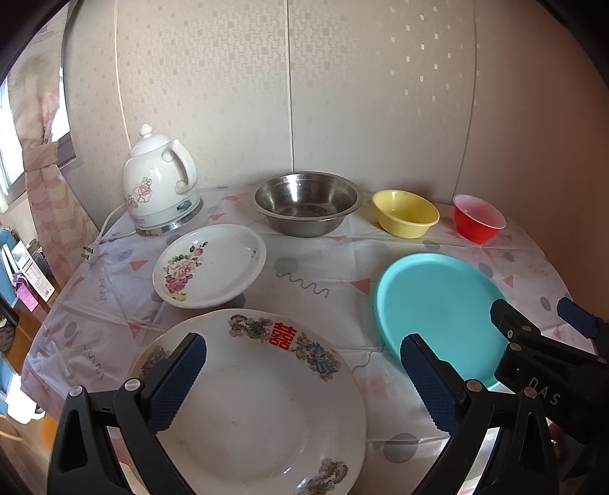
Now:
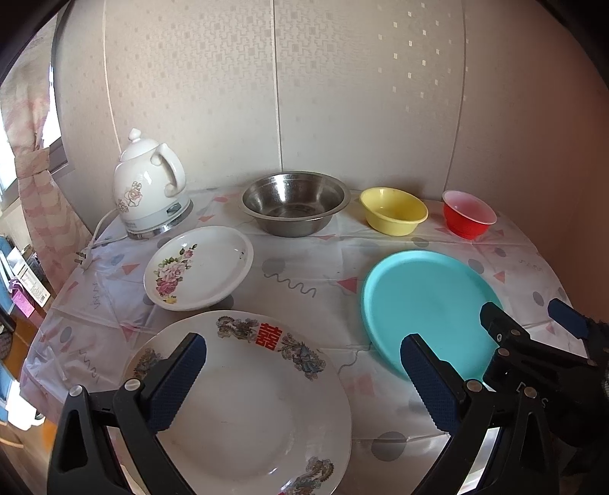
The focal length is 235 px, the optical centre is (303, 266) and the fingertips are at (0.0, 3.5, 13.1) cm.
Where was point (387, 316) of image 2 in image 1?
[399, 318]
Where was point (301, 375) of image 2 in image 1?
[315, 375]
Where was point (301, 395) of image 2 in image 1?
[314, 395]
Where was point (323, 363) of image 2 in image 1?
[338, 364]
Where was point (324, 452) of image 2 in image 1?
[337, 454]
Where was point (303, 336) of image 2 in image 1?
[318, 336]
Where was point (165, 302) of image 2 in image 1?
[174, 299]
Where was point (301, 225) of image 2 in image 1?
[313, 225]
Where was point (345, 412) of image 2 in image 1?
[359, 413]
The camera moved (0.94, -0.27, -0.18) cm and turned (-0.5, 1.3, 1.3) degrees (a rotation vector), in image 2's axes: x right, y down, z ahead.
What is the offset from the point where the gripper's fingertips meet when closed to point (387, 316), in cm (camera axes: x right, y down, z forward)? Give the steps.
Same point in image 1: (399, 318)
Lens distortion: small
With the camera's turn undone = (399, 318) rotated by (0.5, -1.3, -1.3) degrees = (394, 313)
Parallax in x = 394 − 387 = 7 px, too small to triangulate
Depth ≈ 24.3 cm
Right of the camera ≈ 9.3 cm
Down from the camera ≈ 5.5 cm
Offset = (right, down, depth) − fingertips = (9.3, 5.5, 24.3) − (0.0, 3.5, 13.1) = (9.3, 2.0, 11.2) cm
Would closing now pinch that exact spot? no
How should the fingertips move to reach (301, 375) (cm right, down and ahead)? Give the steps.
Same point in image 1: (315, 375)
Lens distortion: too large to triangulate
Depth ≈ 17.6 cm
Right of the camera ≈ -0.1 cm
Down from the camera ≈ 8.9 cm
Offset = (right, down, depth) − fingertips = (-0.1, 8.9, 17.6) − (0.0, 3.5, 13.1) = (-0.1, 5.4, 4.5) cm
Would closing now pinch that exact spot? no
